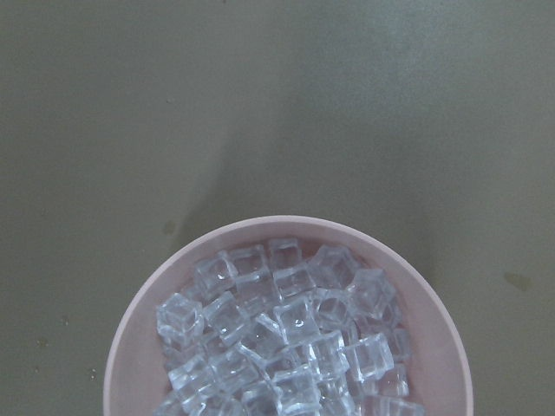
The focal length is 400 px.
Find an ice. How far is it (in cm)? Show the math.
Pixel: (368, 355)
Edges: (349, 366), (390, 351)
Size in the image = √((390 − 349)² + (366 − 351)²) = 44 px
Actual size ≈ 2.8 cm
Depth = focal length × actual size ÷ size in the image = 400 × 2.8 ÷ 44 = 25.5 cm
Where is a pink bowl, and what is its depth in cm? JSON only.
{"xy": [135, 380], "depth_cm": 25.0}
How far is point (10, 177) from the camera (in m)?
0.33
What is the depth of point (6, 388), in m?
0.32
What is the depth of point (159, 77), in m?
0.33
